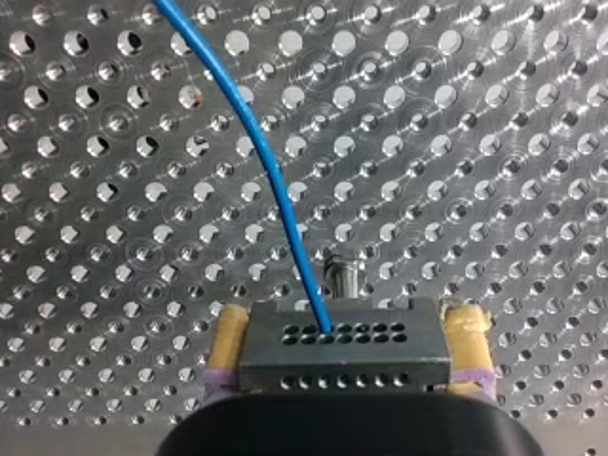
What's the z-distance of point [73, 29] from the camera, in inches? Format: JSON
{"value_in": 8.7}
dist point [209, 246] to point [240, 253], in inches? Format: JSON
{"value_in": 0.6}
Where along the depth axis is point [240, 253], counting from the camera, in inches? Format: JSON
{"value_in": 10.4}
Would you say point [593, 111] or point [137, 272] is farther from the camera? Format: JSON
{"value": "point [137, 272]"}
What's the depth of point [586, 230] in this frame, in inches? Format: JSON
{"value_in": 9.8}
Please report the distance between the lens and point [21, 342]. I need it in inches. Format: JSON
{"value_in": 11.5}
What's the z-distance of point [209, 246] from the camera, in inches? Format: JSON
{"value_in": 10.3}
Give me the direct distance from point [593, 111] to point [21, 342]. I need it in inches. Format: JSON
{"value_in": 11.2}
